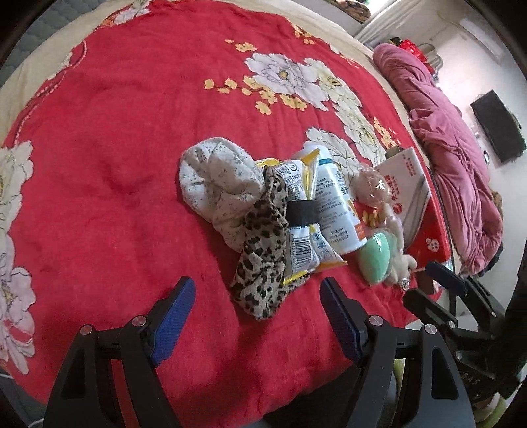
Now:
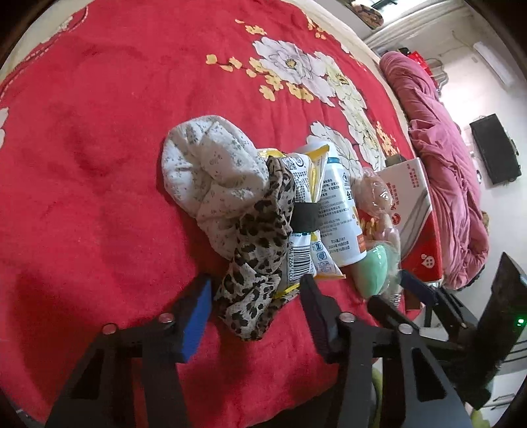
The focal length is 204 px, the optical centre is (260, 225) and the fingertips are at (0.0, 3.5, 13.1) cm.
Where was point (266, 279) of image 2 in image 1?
[272, 265]
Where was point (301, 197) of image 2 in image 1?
[296, 196]
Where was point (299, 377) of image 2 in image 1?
[312, 359]
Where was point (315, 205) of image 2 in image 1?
[311, 202]
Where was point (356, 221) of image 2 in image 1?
[353, 213]
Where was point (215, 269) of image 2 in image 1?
[230, 261]
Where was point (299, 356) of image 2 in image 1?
[311, 339]
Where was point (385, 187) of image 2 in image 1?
[381, 179]
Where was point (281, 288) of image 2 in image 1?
[288, 274]
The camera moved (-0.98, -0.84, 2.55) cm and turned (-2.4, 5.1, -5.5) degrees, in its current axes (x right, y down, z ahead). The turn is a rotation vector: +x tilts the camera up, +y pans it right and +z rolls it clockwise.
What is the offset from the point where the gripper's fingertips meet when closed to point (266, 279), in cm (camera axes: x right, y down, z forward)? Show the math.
Same point in image 1: (272, 265)
Lens distortion: small
With the camera's turn undone = (272, 265) rotated by (2.4, -5.1, 5.5) degrees = (250, 256)
Shift in y = 256 - 279 = -23 px
Pixels from centre = 256 - 225 = 31 px
Depth = (focal length * move down - pixels from centre * move ahead) / shift = (204 * (-0.84) - 31 * 2.55) / (-23) = (-171.36 - 79.05) / (-23) = -250.41 / (-23) = 10.9 cm
Right of the camera = (x - centre x) * depth / focal length = (266 - 260) * 10.9 / 204 = 0.3 cm
Down from the camera = (y - centre y) * depth / focal length = (279 - 225) * 10.9 / 204 = 2.9 cm
Offset = (right, down, depth) - fingertips = (0.3, 2.9, 10.9) - (0.0, 3.5, 13.1) = (0.3, -0.6, -2.2) cm
Would closing now pinch that exact spot? maybe
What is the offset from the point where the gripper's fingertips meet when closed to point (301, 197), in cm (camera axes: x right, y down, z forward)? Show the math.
Same point in image 1: (296, 196)
Lens distortion: small
With the camera's turn undone = (296, 196) rotated by (2.4, -5.1, 5.5) degrees = (281, 190)
Shift in x = 281 - 301 = -20 px
Pixels from centre = 281 - 260 = 21 px
Depth = (focal length * move right - pixels from centre * move ahead) / shift = (204 * (-0.98) - 21 * 2.55) / (-20) = (-199.92 - 53.55) / (-20) = -253.47 / (-20) = 12.7 cm
Right of the camera = (x - centre x) * depth / focal length = (301 - 260) * 12.7 / 204 = 2.6 cm
Down from the camera = (y - centre y) * depth / focal length = (197 - 225) * 12.7 / 204 = -1.7 cm
Offset = (right, down, depth) - fingertips = (2.6, -1.7, 12.7) - (0.0, 3.5, 13.1) = (2.6, -5.2, -0.4) cm
Would closing now pinch that exact spot? no
